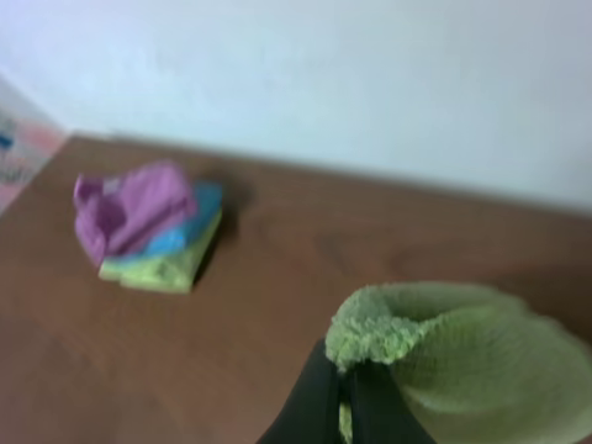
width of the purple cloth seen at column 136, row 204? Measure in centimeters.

~15.5 centimeters

